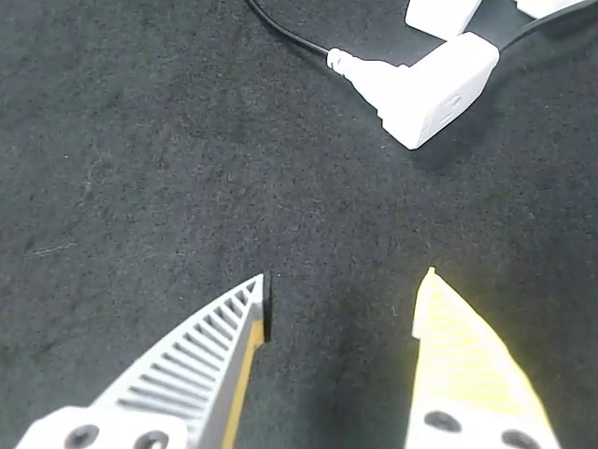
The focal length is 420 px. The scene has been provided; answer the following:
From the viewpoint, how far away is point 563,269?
0.552 feet

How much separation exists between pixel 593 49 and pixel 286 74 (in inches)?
6.07

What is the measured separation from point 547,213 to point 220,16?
18.4 cm

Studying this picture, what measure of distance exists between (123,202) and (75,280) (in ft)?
0.122

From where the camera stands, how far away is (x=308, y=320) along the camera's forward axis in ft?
0.536

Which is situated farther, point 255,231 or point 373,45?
point 373,45

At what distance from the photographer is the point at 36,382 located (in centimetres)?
15.8

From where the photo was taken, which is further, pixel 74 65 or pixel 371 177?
pixel 74 65

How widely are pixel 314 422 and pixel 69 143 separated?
160 millimetres

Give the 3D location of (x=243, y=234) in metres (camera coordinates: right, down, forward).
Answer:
(-0.019, 0.006, 0.178)

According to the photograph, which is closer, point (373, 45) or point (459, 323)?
point (459, 323)

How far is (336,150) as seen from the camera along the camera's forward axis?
19.2 cm

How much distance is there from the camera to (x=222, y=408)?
86mm

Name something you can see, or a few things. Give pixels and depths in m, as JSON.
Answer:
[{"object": "white wedge-shaped connector", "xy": [434, 89], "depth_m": 0.172}]

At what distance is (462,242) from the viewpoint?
174mm

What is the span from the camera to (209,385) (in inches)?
3.33

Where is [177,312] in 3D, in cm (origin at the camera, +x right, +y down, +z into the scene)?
(-4.4, 3.7, 16.6)

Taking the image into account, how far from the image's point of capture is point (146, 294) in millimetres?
169
